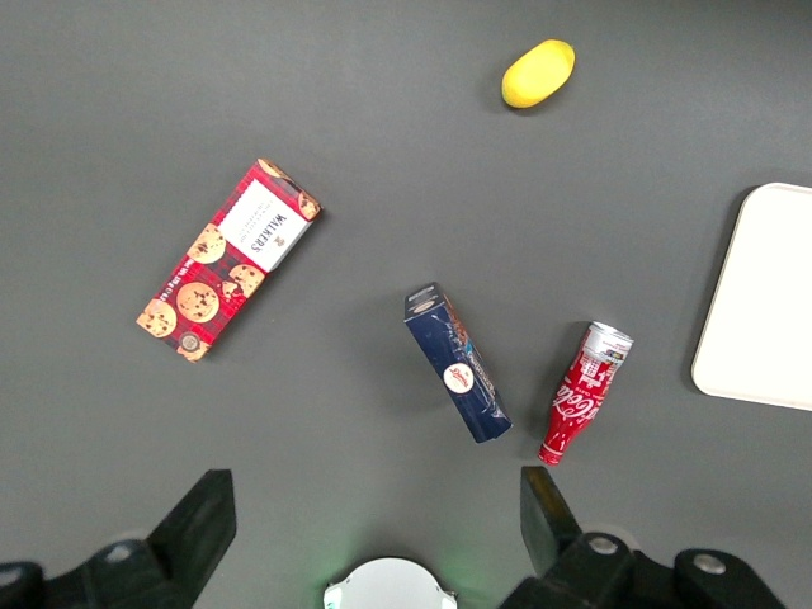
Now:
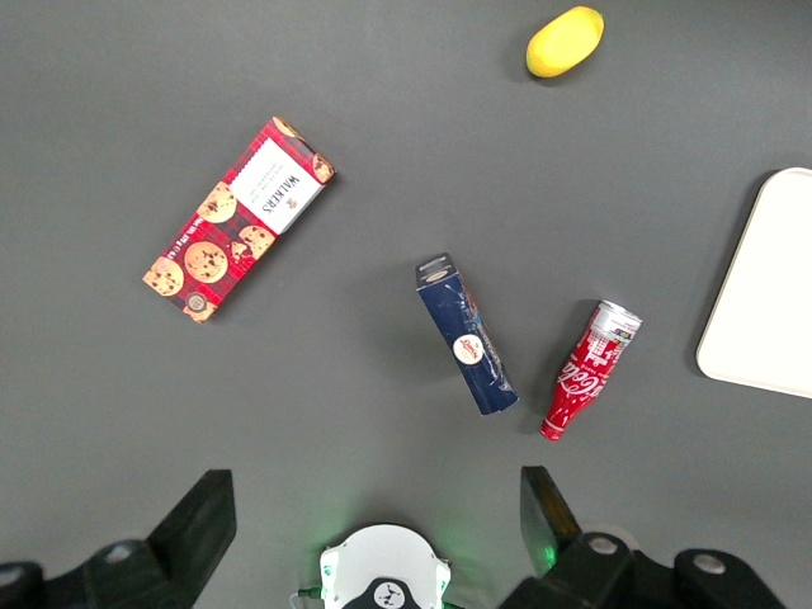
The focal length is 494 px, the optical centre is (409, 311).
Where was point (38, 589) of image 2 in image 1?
on the gripper
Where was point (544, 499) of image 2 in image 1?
on the gripper
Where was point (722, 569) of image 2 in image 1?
on the gripper
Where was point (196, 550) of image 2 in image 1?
on the gripper
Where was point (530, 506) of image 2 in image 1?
on the gripper
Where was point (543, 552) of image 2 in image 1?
on the gripper
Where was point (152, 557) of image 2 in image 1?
on the gripper
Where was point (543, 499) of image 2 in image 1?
on the gripper
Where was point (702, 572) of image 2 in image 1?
on the gripper
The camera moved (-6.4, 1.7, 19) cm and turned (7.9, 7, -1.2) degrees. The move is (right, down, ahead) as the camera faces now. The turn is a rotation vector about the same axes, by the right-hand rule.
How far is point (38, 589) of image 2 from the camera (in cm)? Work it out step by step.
Match in image 1: it moves with the camera, so can't triangulate
Depth by eye ≈ 9.8 cm
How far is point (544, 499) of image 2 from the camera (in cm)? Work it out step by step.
Match in image 1: it moves with the camera, so can't triangulate
Depth by eye ≈ 12.3 cm
